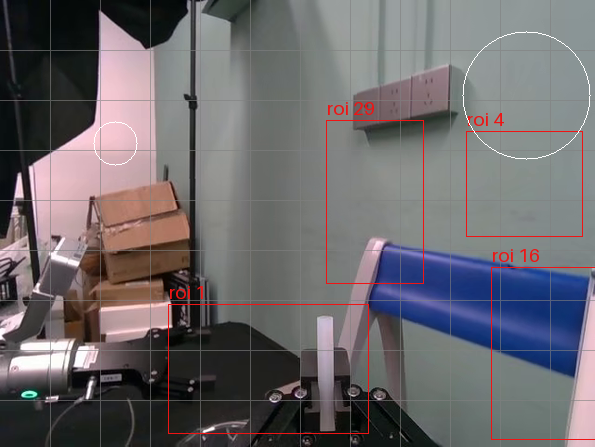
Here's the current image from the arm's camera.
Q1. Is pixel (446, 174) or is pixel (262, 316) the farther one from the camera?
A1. pixel (262, 316)

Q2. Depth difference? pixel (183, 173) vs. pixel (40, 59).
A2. approximately 39.9 inches

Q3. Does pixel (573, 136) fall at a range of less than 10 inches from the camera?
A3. no

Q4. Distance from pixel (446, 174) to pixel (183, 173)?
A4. approximately 66.3 inches

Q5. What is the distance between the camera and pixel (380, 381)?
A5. approximately 36.2 inches

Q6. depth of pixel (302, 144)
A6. approximately 44.6 inches

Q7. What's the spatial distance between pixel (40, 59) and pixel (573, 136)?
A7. approximately 53.7 inches

